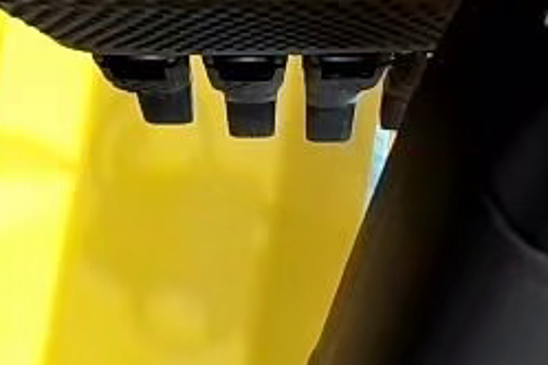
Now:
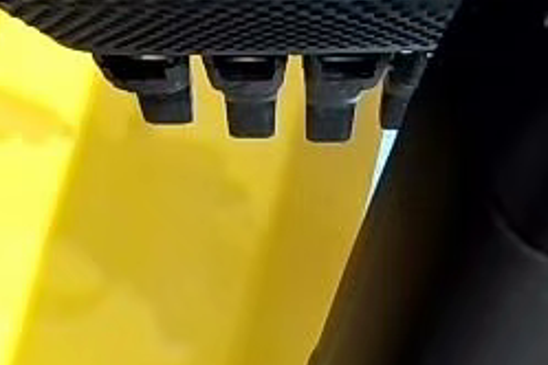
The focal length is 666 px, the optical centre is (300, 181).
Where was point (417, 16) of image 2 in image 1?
on the gripper
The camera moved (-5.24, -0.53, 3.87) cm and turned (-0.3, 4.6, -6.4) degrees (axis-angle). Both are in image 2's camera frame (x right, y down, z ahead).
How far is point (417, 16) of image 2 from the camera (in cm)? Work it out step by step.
In image 1: it moves with the camera, so can't triangulate
Estimated depth ≈ 8.5 cm
